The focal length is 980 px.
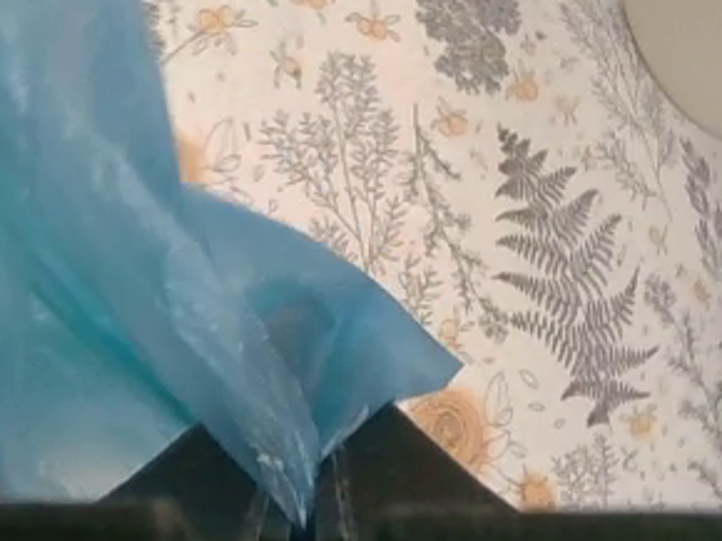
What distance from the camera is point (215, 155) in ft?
1.346

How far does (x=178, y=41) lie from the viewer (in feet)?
1.358

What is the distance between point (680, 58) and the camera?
22.14 inches

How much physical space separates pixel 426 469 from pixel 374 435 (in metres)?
0.010

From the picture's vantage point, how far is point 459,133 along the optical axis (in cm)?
48.8

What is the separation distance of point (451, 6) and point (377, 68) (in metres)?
0.068

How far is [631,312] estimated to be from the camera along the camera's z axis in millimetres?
522

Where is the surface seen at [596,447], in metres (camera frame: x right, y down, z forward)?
(0.114, 0.085, 0.485)

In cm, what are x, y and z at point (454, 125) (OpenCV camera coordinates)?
(4.6, -7.2, 48.7)

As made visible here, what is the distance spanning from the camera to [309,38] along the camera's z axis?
0.453 m

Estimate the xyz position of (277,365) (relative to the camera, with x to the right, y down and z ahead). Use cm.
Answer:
(-1.0, 1.2, 12.1)

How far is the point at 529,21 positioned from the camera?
1.759 feet

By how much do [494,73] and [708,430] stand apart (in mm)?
220

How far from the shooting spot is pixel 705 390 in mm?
537

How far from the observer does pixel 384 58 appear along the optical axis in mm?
474

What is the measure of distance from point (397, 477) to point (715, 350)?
0.502m

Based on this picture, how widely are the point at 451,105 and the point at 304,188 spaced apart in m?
0.103

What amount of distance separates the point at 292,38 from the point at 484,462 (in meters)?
0.211
